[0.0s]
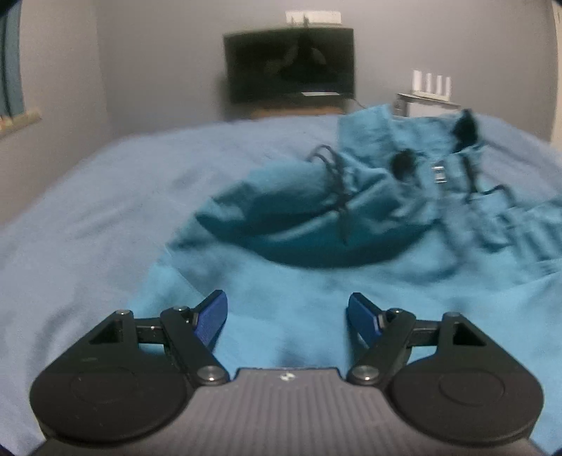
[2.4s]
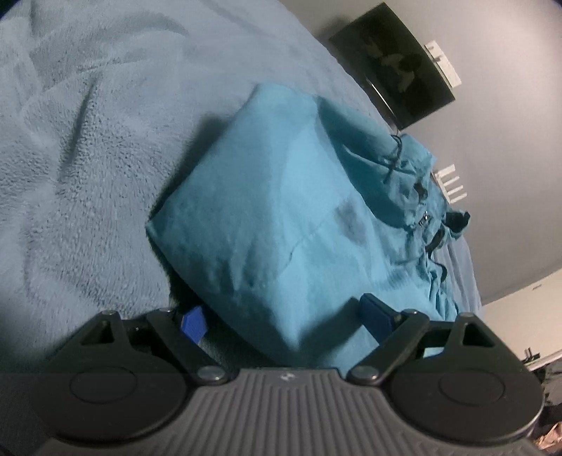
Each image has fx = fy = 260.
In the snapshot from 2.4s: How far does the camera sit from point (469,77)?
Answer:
1.2m
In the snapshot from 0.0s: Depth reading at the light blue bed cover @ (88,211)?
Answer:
0.4m
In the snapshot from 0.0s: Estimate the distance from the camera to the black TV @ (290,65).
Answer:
1.3m
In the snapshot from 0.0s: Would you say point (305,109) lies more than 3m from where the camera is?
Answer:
No
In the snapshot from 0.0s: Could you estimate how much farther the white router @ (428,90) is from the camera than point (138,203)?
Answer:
1.0m
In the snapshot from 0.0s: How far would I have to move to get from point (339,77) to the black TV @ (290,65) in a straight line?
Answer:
0.3m
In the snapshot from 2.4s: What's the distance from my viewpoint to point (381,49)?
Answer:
1.2m
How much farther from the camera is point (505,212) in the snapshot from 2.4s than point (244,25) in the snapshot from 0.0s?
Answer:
0.3m
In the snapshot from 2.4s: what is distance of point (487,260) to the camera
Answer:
1.9m
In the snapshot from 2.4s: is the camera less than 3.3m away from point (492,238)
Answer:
Yes
